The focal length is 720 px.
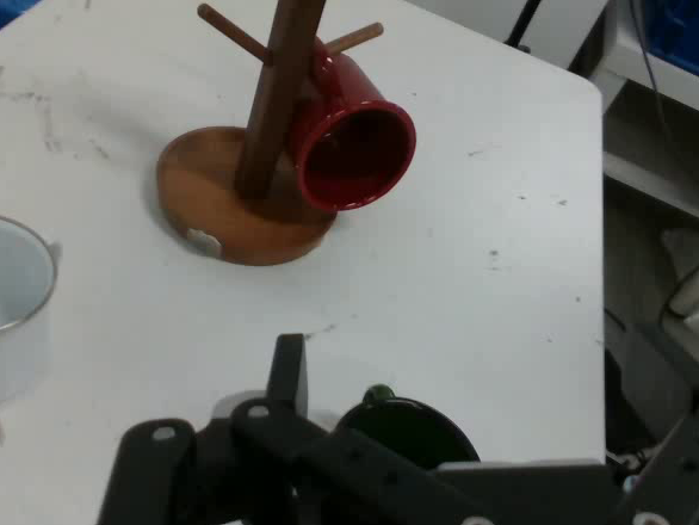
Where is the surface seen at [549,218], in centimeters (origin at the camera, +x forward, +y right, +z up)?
(70.6, 19.4, 4.2)

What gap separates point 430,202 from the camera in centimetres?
66.8

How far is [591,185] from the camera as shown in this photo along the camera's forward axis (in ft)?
2.525

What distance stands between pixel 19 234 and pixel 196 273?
14.2cm

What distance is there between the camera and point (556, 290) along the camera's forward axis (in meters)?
0.640

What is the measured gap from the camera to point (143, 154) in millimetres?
595

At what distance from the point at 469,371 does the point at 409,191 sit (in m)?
0.195

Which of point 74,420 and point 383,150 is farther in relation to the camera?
point 383,150

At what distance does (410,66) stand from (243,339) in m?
0.460

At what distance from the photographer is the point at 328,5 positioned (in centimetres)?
88.4

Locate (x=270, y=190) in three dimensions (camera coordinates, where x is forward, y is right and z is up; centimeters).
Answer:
(58.6, -6.5, 5.9)

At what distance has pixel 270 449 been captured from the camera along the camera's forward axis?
0.124m

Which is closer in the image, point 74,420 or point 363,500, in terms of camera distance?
point 363,500

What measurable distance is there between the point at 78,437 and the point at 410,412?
0.196m

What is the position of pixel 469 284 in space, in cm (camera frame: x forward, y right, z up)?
(61.0, 10.1, -1.9)

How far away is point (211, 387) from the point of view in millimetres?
473

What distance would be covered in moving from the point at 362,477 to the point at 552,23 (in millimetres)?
1331

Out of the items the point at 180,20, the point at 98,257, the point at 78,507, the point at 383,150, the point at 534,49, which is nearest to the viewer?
the point at 78,507

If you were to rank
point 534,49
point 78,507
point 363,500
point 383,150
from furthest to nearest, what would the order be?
point 534,49
point 383,150
point 78,507
point 363,500

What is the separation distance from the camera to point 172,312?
50.1 centimetres

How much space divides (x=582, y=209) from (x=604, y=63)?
57.9 cm

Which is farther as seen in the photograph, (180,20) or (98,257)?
(180,20)

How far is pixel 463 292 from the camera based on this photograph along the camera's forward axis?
1.973ft
